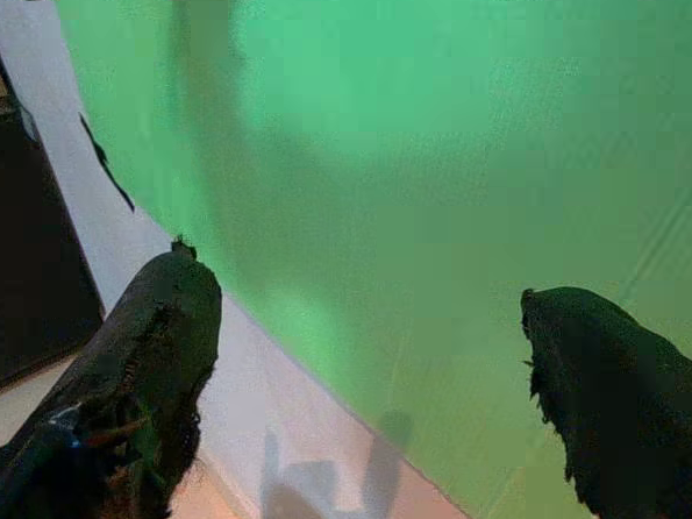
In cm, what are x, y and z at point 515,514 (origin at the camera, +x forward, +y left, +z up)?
(22.7, -8.1, -12.3)

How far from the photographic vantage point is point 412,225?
0.198 m

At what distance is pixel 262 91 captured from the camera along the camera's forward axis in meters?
0.237

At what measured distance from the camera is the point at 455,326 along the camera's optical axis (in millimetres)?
204

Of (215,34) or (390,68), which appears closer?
(390,68)

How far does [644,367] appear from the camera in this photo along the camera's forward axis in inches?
2.72

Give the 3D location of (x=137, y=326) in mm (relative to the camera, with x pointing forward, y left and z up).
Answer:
(71, 31, -10)

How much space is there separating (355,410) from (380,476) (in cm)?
5.6

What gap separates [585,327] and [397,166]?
0.123m

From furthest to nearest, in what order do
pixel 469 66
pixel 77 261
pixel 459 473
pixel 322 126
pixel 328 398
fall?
1. pixel 77 261
2. pixel 328 398
3. pixel 459 473
4. pixel 322 126
5. pixel 469 66

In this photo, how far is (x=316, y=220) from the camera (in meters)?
0.250

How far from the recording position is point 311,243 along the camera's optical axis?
26.3 cm

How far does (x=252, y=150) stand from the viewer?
0.877 feet

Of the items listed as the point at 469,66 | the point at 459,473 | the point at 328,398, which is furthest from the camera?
the point at 328,398

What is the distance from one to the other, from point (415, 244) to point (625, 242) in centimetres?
8.3

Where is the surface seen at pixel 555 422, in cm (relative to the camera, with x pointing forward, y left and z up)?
(9.0, -4.0, -3.1)

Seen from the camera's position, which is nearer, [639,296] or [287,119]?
[639,296]

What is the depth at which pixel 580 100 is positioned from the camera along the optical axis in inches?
5.11

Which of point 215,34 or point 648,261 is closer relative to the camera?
point 648,261

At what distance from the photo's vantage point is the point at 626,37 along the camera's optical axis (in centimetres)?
11.6

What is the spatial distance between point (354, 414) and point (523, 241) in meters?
0.199

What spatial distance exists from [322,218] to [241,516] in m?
0.696

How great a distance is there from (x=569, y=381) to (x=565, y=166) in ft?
0.262
